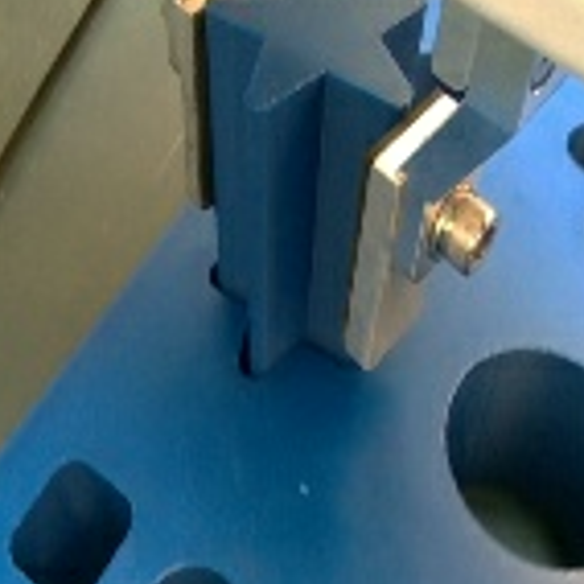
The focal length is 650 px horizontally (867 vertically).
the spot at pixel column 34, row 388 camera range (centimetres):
21.4
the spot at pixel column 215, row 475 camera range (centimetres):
14.1
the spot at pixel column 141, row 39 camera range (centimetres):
31.9
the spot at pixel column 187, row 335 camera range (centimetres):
16.2
